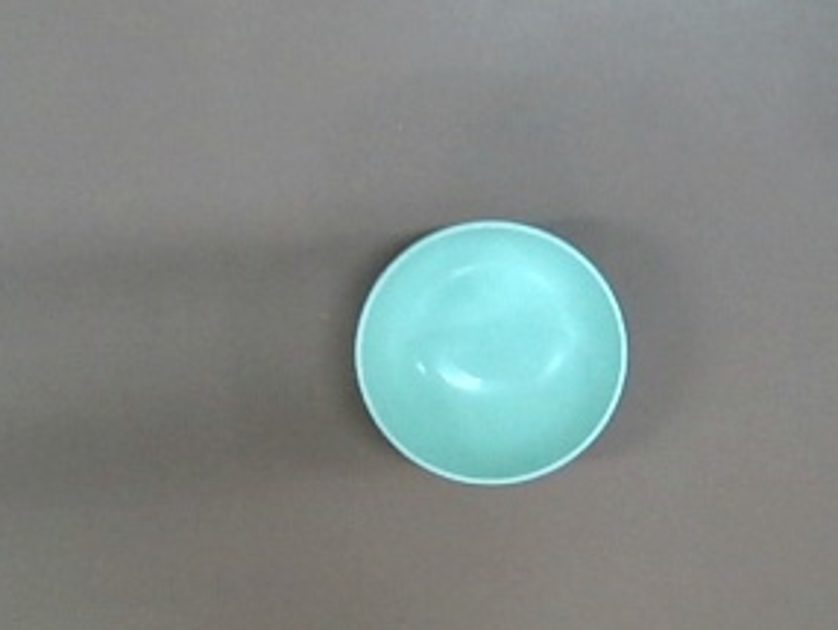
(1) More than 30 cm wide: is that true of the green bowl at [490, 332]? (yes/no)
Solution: No.
